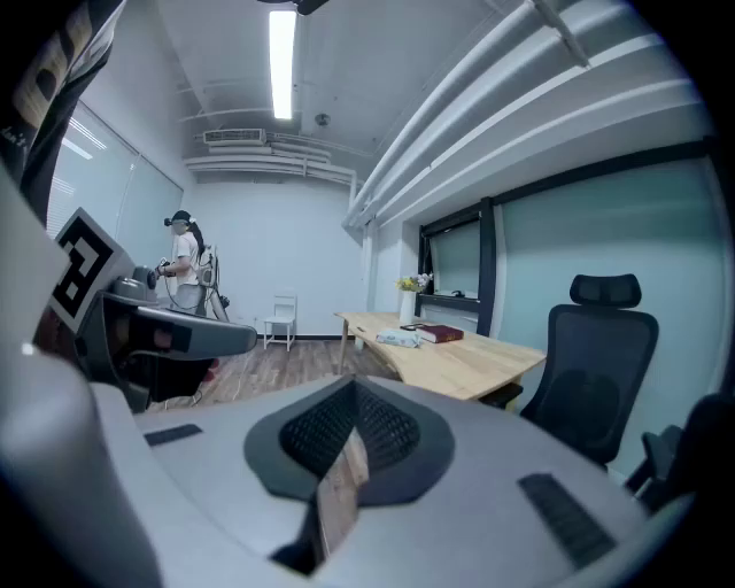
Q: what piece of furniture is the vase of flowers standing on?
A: the vase of flowers is on the wooden table.
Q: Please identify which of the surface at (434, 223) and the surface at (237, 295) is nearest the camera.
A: The surface at (434, 223), it seems.
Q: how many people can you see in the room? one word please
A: one
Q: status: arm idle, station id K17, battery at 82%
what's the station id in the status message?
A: it's K17
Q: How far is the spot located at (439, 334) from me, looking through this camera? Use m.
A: Estimated at 0.79 m.
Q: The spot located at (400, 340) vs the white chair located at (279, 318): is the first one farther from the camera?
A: No.
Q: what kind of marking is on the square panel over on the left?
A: a black and white blocky marker pattern
